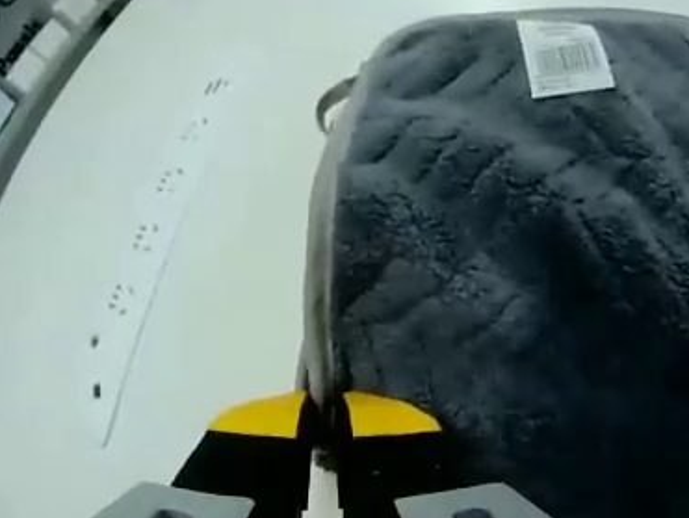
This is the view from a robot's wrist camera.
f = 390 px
(1) Which of the spot at pixel 116,212 and the spot at pixel 136,106 is at the front, depth-wise?
Solution: Looks like the spot at pixel 116,212.
(2) i need the depth for the spot at pixel 509,446
(in cm)
Solution: Close to 8 cm.
(3) what depth is the spot at pixel 610,32 at
(in cm)
Solution: Estimated at 10 cm.
